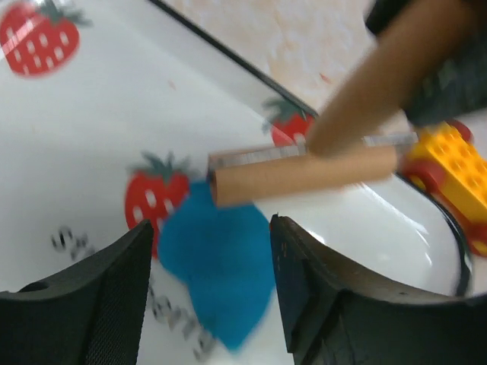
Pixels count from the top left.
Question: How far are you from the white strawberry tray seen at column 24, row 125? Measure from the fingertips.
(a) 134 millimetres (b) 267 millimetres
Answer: (a) 134 millimetres

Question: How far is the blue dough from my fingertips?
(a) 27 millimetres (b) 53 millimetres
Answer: (b) 53 millimetres

